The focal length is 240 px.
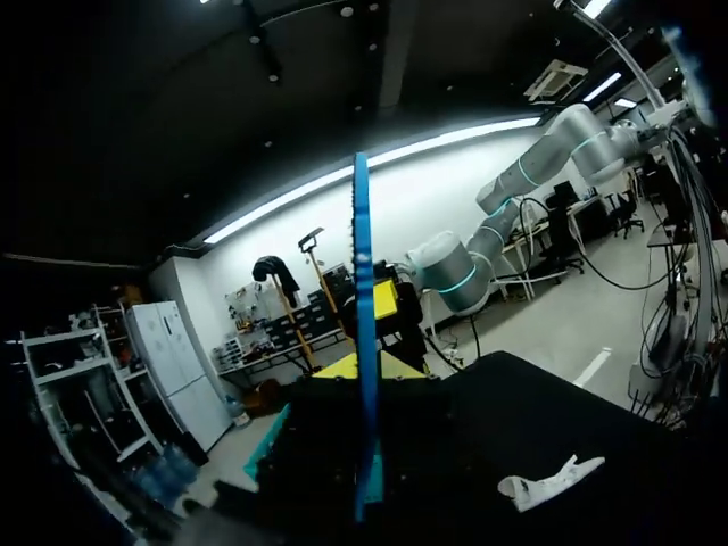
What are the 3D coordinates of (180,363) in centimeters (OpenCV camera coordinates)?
(-236.8, 121.5, 204.9)

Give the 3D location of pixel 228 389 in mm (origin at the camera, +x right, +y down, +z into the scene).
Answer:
(-2022, 1748, 2571)

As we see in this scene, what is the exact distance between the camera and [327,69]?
1967 mm

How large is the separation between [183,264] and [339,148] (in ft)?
9.733

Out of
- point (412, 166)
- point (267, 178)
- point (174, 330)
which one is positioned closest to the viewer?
point (174, 330)

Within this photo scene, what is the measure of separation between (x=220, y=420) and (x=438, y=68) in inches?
220.54

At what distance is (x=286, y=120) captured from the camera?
253.7 cm

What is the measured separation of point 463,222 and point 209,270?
4.070 m

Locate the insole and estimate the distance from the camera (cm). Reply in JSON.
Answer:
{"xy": [364, 342], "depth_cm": 8.5}

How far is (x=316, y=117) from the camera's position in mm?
2747

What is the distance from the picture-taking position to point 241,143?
255.0 cm

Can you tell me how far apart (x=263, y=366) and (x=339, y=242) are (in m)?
2.212

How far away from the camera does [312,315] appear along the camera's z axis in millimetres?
2785

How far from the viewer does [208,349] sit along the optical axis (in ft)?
8.629

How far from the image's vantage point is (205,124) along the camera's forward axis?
1.873 metres

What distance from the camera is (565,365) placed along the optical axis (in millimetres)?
1179

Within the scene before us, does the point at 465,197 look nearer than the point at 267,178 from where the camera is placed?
No

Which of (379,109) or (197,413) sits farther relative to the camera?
(379,109)
